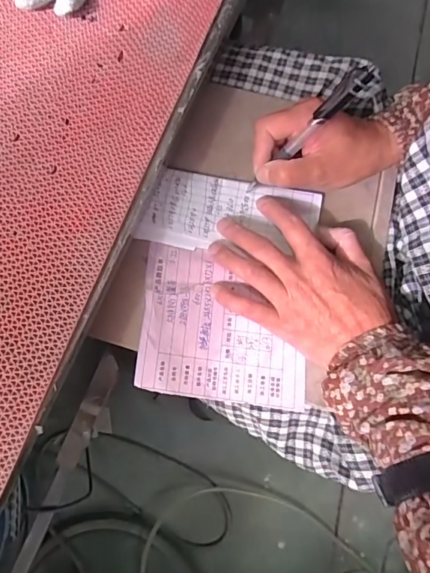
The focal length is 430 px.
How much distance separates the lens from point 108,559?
867mm

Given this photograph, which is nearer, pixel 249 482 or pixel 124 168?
pixel 124 168

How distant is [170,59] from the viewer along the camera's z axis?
1.225 feet

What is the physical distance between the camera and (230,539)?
958 millimetres

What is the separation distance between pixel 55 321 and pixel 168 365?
108mm

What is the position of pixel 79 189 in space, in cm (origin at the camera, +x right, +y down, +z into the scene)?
(-11.6, -8.3, 33.7)

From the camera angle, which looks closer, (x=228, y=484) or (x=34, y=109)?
(x=34, y=109)

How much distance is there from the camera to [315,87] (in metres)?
0.449

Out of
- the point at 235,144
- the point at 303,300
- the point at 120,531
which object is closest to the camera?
the point at 303,300

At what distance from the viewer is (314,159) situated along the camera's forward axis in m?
0.374

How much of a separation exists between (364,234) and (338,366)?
5.39 inches

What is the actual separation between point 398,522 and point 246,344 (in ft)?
0.511

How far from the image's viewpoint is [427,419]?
0.320 metres

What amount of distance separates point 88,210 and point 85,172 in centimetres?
3.5

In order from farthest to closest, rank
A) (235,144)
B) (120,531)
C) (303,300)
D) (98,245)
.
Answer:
(120,531) → (235,144) → (303,300) → (98,245)

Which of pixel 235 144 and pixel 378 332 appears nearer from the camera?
pixel 378 332

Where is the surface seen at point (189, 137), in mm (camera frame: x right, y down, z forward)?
(-29, -153, 426)

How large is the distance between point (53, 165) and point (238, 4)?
24.2 cm

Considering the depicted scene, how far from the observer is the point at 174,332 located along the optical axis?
38.0 cm

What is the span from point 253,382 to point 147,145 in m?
0.222

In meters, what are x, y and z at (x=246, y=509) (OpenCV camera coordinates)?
(0.053, 0.474, 0.974)

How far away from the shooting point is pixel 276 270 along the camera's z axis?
1.215ft

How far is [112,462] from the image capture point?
3.322 ft
